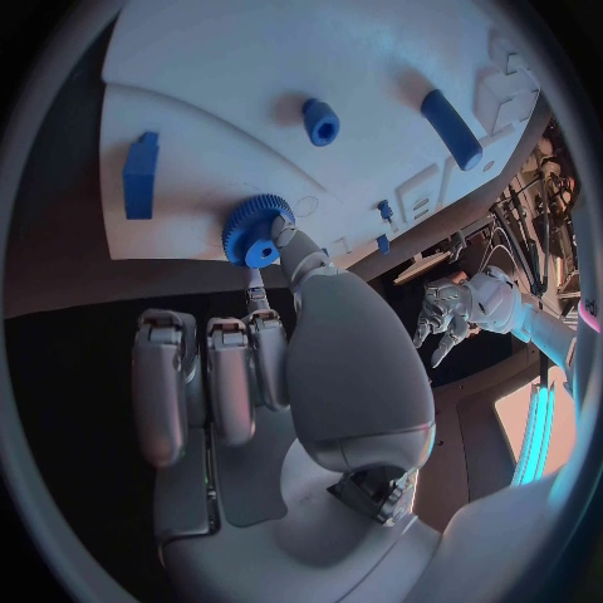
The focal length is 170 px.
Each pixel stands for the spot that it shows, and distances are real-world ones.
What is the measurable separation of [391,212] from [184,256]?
0.696 ft

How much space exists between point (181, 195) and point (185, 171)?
0.015m

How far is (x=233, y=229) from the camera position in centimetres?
10.7

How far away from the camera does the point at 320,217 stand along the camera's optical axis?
15.8 cm

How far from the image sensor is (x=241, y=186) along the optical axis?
3.68 inches

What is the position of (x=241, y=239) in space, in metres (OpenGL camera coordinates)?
(-0.040, 0.036, -0.117)

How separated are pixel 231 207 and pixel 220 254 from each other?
0.184ft

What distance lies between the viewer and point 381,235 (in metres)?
0.256

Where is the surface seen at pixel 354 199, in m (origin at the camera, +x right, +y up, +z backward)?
(0.055, 0.078, -0.144)

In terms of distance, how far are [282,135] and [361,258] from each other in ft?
1.025

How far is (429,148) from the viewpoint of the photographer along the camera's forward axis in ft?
0.311

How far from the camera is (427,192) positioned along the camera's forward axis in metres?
0.152

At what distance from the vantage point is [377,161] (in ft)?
0.322

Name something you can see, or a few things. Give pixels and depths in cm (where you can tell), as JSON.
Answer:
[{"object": "gear", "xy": [258, 229], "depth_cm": 11.4}, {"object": "board", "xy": [226, 76]}]

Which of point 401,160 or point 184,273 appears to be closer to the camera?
point 401,160

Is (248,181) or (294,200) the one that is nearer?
(248,181)

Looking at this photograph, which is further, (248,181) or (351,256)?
(351,256)

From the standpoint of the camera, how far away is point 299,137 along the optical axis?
0.216 feet
